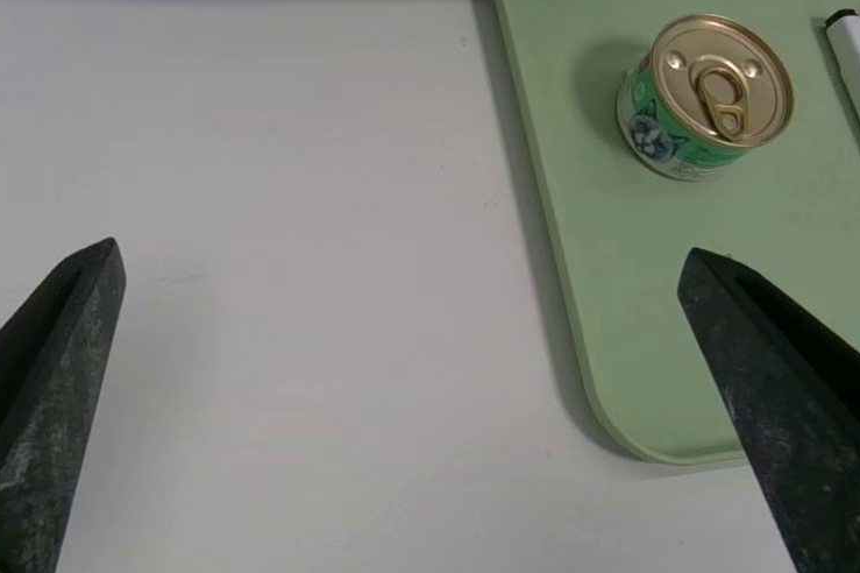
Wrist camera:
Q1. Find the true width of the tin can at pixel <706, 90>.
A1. 7.5 cm

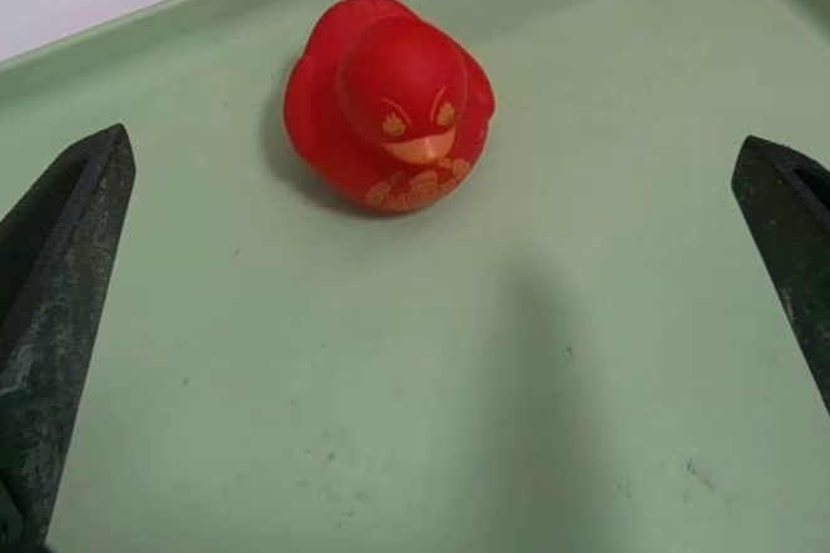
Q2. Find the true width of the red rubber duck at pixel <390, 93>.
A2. 4.5 cm

